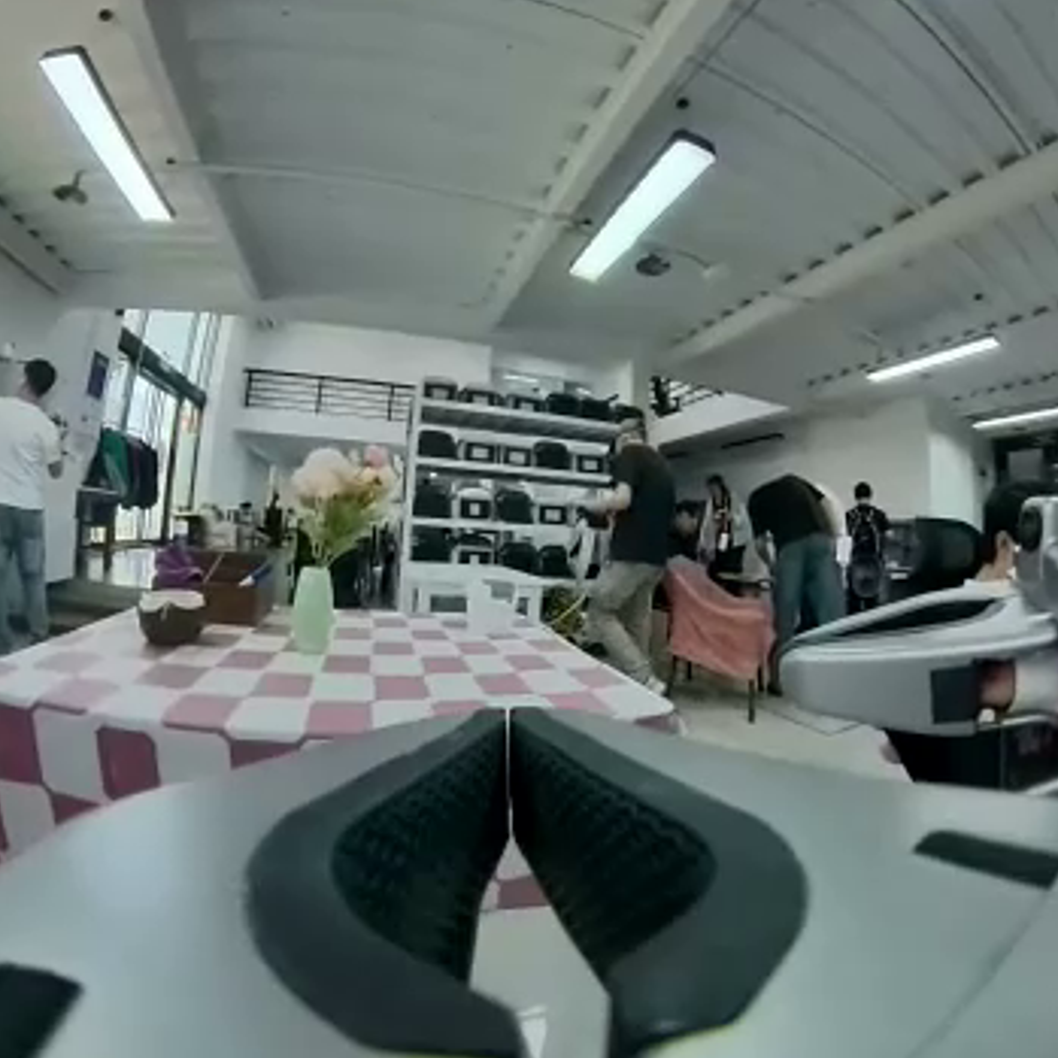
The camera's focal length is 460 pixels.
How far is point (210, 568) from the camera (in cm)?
79.4
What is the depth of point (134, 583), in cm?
335.1
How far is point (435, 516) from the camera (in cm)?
317.6
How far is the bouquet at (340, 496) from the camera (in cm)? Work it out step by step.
Actual size: about 13.8 cm
Edge pixels: (306, 462), (372, 528)
Apparent size = sqrt((372 - 306)^2 + (528 - 462)^2) = 93 px
Distance = focal length * actual size / apparent size = 460 * 13.8 / 93 = 68.3 cm
